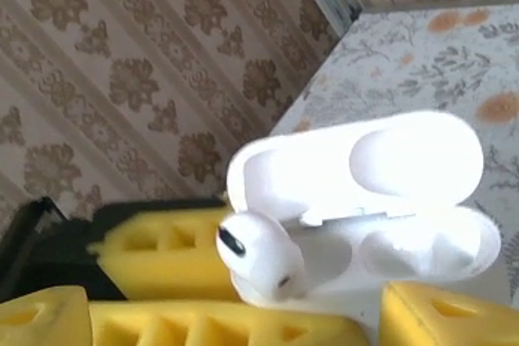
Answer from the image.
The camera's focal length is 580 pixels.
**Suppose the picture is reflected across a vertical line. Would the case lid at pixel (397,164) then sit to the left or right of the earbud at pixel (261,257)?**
left

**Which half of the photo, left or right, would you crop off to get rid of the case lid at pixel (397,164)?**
right

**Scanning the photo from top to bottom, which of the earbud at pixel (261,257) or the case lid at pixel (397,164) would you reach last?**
the earbud

